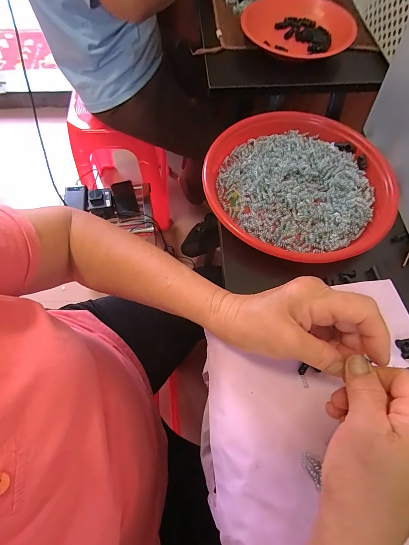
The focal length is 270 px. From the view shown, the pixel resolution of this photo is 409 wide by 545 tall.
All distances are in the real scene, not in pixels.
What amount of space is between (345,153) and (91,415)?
1.459 feet

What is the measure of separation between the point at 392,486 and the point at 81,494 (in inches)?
8.04

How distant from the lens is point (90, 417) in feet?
0.685

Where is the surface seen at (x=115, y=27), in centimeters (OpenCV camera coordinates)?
(-21.5, -56.5, 65.8)

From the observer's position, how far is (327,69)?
0.575 m

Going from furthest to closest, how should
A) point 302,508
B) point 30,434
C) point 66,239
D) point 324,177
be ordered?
point 324,177 → point 66,239 → point 302,508 → point 30,434

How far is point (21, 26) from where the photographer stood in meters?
1.895

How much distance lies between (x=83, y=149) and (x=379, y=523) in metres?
1.066

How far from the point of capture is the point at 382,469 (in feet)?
0.516

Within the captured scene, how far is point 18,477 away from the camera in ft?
0.502

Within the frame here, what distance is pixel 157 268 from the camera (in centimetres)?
27.4

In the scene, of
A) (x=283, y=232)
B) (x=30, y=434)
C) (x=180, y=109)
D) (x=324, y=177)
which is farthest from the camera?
(x=180, y=109)

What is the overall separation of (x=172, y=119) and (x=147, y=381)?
2.187ft

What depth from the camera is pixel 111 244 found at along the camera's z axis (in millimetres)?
286

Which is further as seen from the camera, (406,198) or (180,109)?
(180,109)

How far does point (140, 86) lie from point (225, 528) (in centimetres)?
92.5

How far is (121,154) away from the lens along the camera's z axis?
1.334 metres

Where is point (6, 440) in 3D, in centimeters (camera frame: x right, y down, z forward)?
(-13.3, 11.3, 15.7)

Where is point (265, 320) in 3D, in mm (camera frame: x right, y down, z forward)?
(47, 40, 215)

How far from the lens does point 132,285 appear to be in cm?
28.2

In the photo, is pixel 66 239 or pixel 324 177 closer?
pixel 66 239

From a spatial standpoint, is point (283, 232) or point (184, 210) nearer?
point (283, 232)

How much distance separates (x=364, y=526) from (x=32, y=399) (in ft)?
0.745
